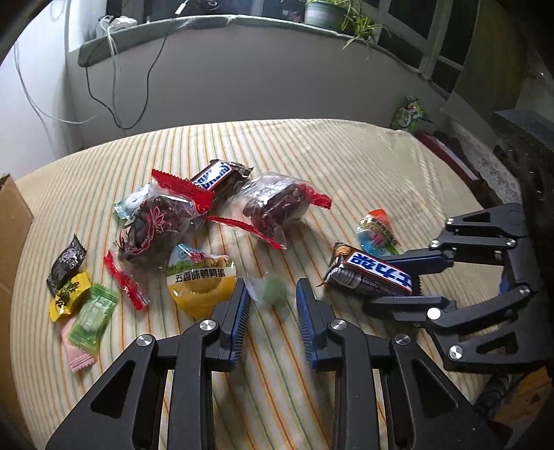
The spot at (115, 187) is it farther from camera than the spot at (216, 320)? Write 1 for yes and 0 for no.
1

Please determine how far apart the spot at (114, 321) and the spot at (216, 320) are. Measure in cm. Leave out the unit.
7.6

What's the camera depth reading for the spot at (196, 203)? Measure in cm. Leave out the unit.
11.8

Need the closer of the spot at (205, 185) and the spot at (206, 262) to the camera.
spot at (206, 262)

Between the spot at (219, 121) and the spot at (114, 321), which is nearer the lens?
spot at (114, 321)

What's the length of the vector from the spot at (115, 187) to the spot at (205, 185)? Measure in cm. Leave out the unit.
10.2

